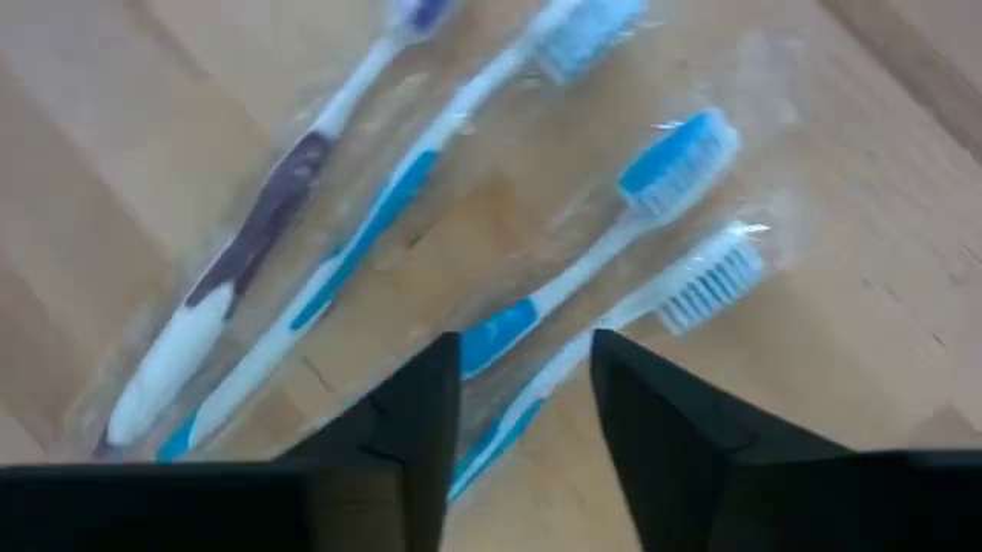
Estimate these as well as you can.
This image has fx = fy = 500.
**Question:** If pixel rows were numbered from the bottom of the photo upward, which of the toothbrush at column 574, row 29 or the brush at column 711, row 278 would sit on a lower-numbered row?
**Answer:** the brush

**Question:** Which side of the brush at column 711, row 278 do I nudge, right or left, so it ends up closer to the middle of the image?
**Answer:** right

